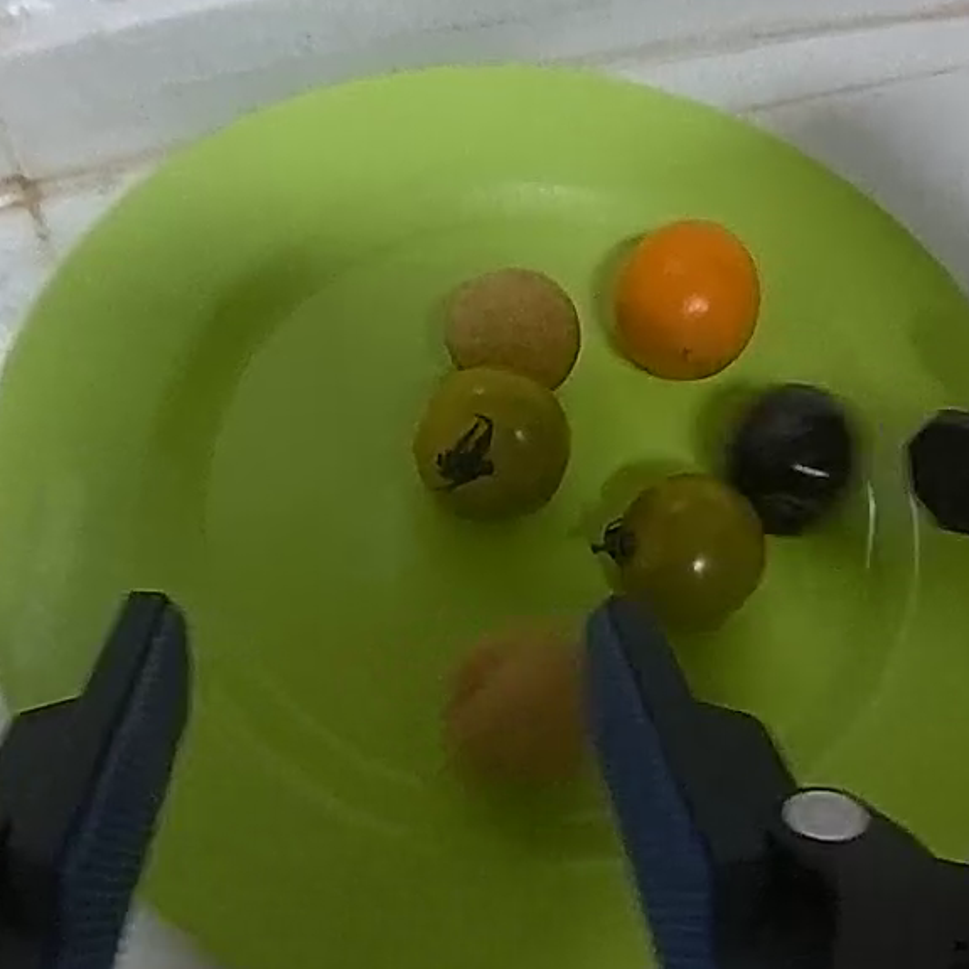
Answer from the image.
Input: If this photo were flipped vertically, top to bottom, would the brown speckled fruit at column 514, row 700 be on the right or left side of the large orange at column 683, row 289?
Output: left
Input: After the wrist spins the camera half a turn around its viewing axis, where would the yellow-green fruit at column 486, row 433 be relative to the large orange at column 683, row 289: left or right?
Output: right
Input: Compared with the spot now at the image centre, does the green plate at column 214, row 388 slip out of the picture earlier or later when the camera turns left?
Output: later
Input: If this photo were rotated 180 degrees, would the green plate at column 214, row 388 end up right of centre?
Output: yes
